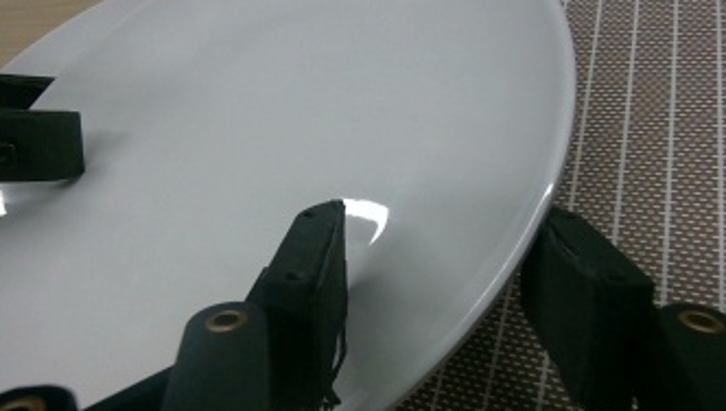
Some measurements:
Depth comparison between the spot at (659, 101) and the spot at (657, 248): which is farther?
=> The spot at (659, 101).
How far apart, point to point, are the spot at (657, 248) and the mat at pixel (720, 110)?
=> 5.2 cm.
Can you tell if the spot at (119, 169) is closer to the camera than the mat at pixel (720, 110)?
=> No.
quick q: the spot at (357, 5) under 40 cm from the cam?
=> Yes.
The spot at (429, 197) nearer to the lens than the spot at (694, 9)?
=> Yes.
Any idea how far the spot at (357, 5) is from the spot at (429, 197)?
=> 9.5 cm.
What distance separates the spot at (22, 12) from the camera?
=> 36.5 cm.
